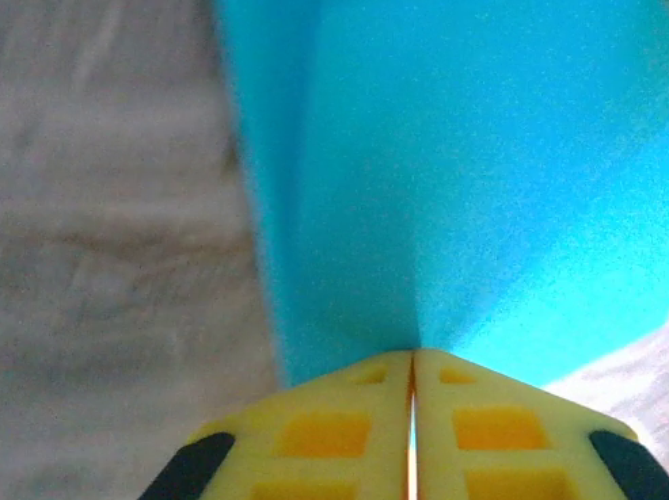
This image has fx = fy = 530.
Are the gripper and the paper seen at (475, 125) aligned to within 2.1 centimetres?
no
